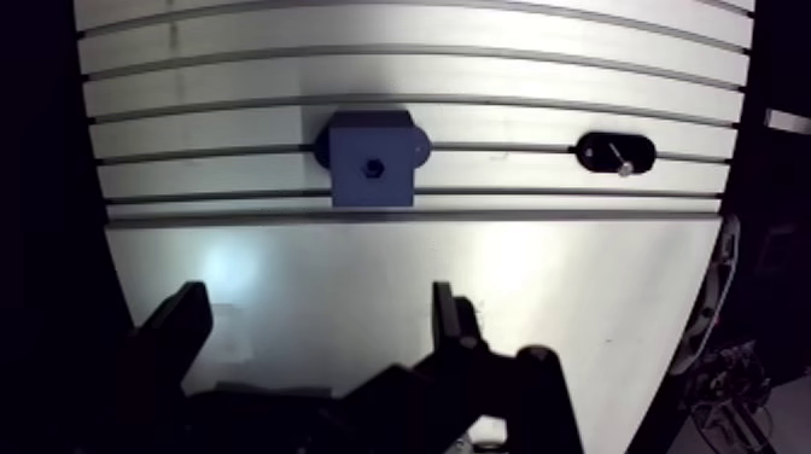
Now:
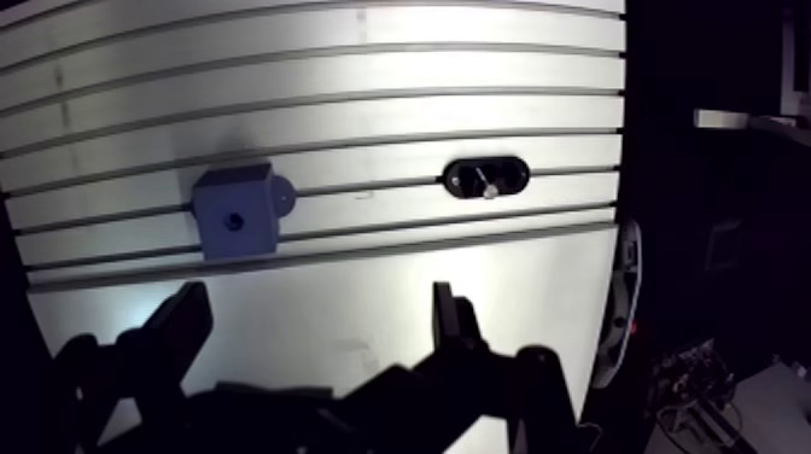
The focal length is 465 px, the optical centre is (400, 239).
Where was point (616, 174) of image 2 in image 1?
[726, 167]
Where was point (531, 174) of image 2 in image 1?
[656, 156]
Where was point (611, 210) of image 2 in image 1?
[717, 202]
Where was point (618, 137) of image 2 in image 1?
[734, 131]
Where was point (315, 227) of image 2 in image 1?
[446, 183]
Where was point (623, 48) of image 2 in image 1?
[749, 46]
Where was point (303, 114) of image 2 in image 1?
[447, 64]
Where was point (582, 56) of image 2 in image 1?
[713, 47]
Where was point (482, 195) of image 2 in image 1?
[615, 170]
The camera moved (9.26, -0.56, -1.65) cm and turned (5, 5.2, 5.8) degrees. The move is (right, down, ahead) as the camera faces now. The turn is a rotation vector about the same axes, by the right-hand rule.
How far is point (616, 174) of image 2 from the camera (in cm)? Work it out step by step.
Same point in image 1: (726, 167)
Lens distortion: too large to triangulate
Depth by eye: about 56.1 cm
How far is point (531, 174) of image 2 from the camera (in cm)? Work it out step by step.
Same point in image 1: (656, 156)
Lens distortion: too large to triangulate
Depth by eye: about 54.2 cm
